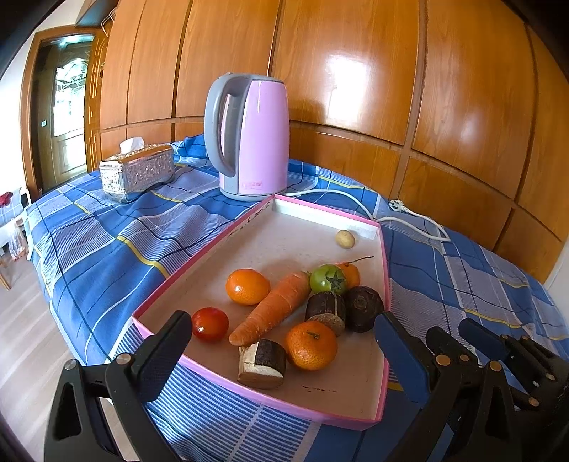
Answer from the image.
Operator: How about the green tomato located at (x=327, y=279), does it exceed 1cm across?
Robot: yes
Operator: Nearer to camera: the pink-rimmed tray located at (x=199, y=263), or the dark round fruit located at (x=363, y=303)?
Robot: the dark round fruit
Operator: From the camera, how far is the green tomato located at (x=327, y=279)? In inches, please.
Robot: approximately 7.0in
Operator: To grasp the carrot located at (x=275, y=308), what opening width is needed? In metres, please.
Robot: approximately 0.024m
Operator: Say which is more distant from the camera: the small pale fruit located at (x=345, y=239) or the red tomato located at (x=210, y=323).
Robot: the small pale fruit
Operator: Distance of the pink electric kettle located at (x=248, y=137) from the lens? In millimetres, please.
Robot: approximately 340mm
